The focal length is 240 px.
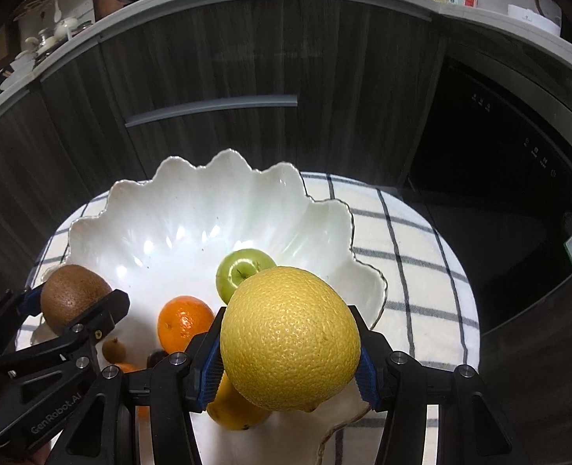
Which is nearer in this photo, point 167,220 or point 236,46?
point 167,220

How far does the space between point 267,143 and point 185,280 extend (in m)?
0.631

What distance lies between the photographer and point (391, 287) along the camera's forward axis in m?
0.206

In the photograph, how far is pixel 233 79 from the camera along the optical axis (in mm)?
574

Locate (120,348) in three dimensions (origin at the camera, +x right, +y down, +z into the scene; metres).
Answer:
(-0.140, 0.094, 0.149)

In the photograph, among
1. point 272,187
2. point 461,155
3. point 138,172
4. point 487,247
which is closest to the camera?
point 272,187

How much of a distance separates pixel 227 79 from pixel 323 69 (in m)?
0.267

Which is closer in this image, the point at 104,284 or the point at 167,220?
the point at 104,284

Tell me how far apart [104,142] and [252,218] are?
2.830 feet

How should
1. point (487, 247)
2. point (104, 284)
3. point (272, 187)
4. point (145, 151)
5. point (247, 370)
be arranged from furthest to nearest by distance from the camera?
point (145, 151), point (487, 247), point (272, 187), point (104, 284), point (247, 370)

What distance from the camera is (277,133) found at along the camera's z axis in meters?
0.718

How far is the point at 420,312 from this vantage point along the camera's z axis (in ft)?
0.620

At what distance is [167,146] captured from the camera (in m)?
0.735

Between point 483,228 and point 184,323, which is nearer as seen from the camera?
point 184,323

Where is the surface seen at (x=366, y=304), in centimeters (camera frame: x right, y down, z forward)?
(4.9, 4.3, 13.6)

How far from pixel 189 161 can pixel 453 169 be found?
0.832 meters

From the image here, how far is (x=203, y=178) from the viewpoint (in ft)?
0.738

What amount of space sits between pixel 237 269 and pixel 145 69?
729mm

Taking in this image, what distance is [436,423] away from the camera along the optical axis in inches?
4.84

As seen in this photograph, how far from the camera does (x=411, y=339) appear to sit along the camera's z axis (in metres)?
0.174

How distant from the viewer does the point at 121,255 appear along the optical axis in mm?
207

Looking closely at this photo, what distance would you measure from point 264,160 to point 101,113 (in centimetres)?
63.3

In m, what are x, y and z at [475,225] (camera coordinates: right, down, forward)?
(0.436, -0.024, 0.433)
